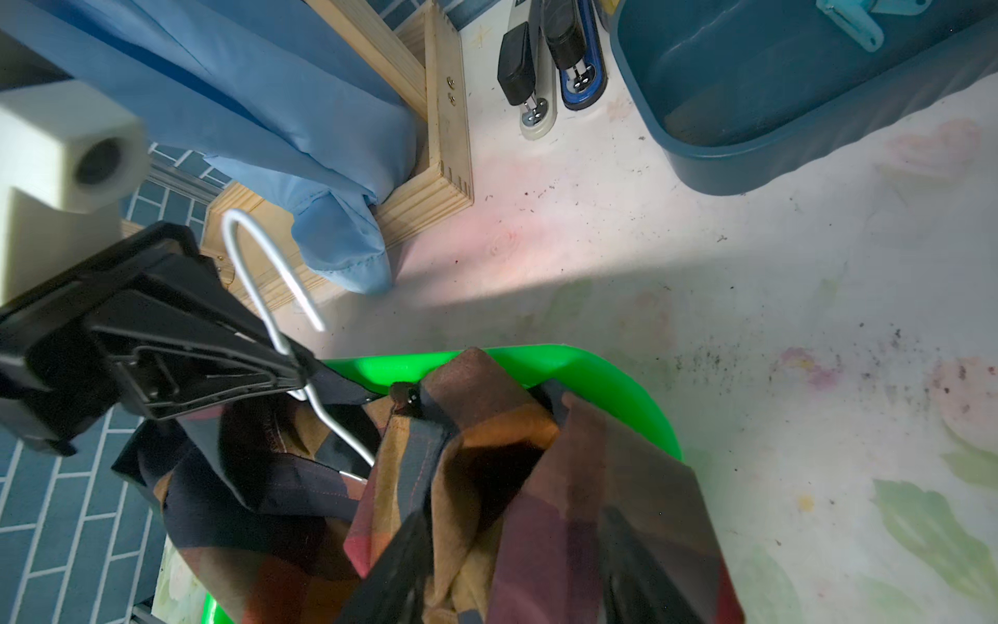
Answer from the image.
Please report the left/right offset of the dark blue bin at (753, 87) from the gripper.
176 millimetres to the right
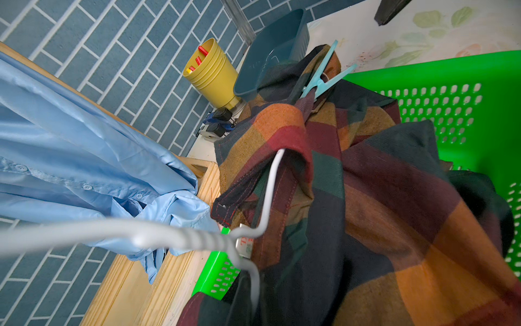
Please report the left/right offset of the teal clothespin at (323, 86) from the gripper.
60 millimetres to the right
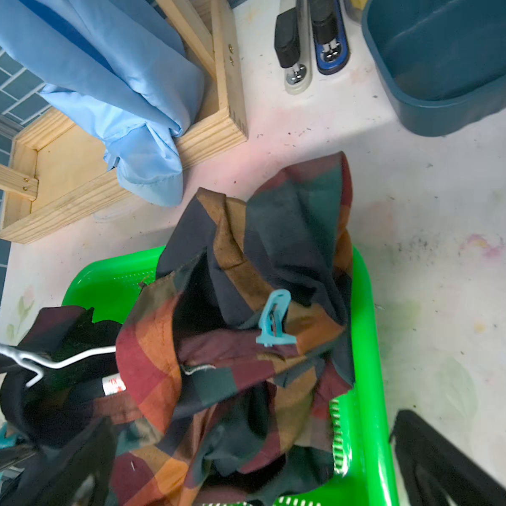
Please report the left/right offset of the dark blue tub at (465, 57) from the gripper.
224 millimetres to the right
